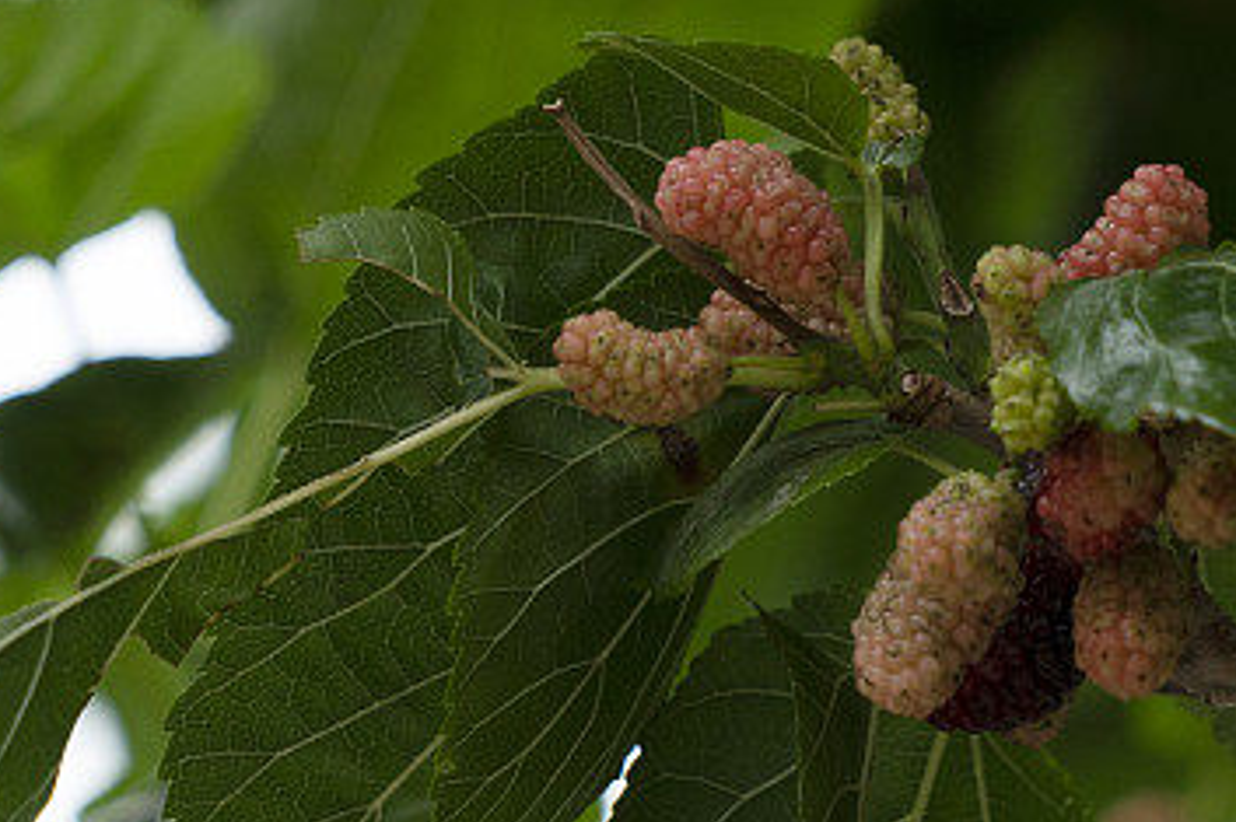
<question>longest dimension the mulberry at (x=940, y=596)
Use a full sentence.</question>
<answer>Physically, the mulberry at (x=940, y=596) is about 1.9cm in length.</answer>
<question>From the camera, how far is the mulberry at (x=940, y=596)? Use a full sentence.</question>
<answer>Relative to the camera, the mulberry at (x=940, y=596) sits at a depth of 30.1cm.</answer>
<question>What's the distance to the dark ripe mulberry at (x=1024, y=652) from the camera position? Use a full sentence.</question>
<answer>The dark ripe mulberry at (x=1024, y=652) appears at a camera distance of 31.4cm.</answer>
